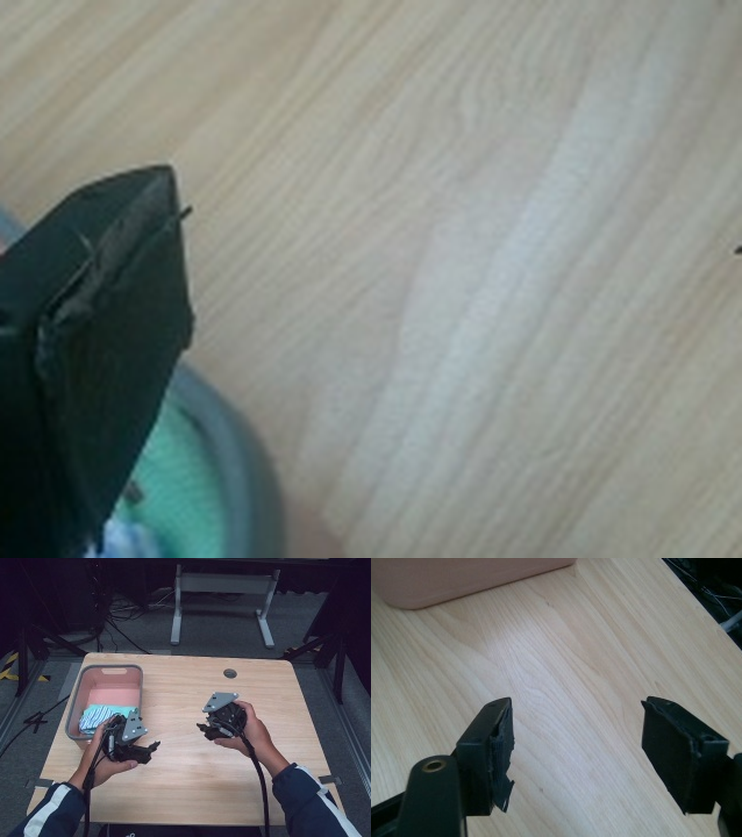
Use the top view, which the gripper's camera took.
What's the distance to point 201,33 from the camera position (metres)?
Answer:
0.32
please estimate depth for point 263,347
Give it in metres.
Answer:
0.25
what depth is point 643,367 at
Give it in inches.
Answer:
9
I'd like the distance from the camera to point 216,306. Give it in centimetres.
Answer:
26
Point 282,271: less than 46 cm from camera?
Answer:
Yes
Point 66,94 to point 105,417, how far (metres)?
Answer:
0.28
